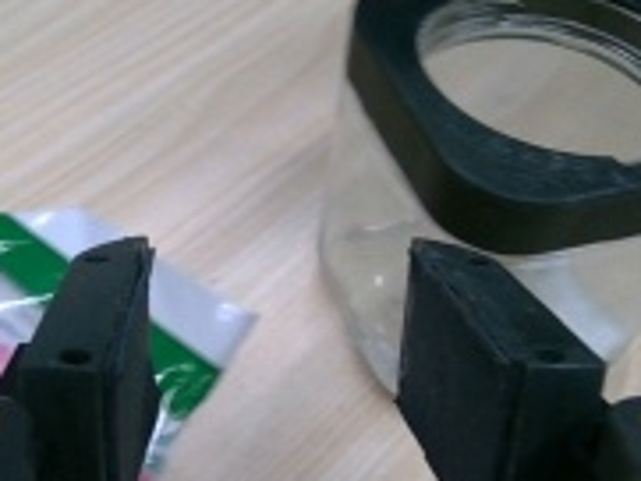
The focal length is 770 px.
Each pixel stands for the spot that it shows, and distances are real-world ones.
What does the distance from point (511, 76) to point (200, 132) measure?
4.59 inches

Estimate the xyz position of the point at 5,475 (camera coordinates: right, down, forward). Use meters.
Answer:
(-0.027, 0.020, 0.062)

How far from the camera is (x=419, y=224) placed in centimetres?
16.3

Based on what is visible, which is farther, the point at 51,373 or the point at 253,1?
the point at 253,1

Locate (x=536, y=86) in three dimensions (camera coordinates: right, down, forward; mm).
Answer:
(48, -34, 184)

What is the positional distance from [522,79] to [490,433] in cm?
11.9

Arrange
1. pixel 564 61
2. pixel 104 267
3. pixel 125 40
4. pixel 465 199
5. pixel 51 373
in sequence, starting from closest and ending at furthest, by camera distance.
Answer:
1. pixel 51 373
2. pixel 104 267
3. pixel 465 199
4. pixel 564 61
5. pixel 125 40

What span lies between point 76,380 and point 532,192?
93 millimetres

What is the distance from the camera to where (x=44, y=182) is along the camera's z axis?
0.794 feet

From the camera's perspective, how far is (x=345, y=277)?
0.705 ft

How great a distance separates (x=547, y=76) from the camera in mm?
184

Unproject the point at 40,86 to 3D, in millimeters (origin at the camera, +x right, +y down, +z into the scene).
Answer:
(-101, -56, 273)

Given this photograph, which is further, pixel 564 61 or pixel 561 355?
pixel 564 61

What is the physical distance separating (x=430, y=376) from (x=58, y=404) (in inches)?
1.88

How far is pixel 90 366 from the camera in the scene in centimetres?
7.3

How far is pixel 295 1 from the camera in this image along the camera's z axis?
0.322 meters

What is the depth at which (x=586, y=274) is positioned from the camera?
164 millimetres

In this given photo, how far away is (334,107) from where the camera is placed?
28.0 cm

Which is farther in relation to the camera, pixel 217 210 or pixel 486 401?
pixel 217 210

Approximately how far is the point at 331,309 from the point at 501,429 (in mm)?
141

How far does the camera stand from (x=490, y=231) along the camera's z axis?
145mm

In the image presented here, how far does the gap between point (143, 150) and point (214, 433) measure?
108 mm

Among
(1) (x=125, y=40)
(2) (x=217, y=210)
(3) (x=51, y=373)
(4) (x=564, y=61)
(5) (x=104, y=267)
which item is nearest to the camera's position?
(3) (x=51, y=373)
